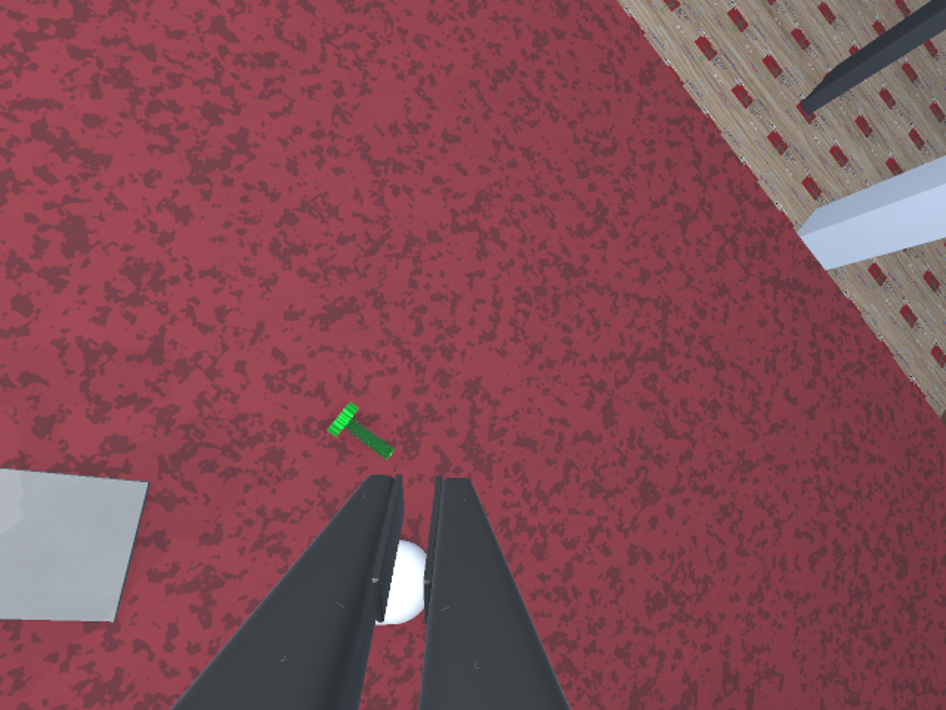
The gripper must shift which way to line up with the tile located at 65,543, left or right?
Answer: left
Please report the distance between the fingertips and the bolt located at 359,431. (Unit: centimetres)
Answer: about 26.8 centimetres
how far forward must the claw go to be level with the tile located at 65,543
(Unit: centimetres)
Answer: about 13.1 centimetres
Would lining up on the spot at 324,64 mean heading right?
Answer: no
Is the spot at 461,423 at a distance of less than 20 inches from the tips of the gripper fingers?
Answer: yes
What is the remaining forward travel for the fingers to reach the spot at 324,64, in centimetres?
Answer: about 39.7 centimetres
